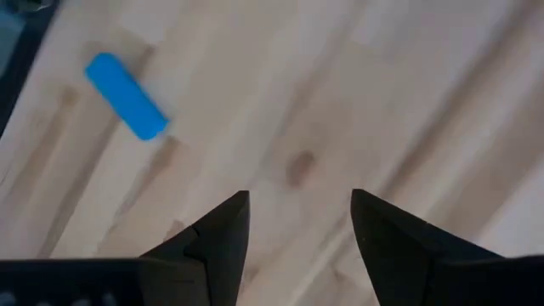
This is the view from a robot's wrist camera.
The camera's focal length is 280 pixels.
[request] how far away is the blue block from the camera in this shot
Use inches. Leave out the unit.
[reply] 8.8
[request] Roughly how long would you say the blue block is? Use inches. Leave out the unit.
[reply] 3.1
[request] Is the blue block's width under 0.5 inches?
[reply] no
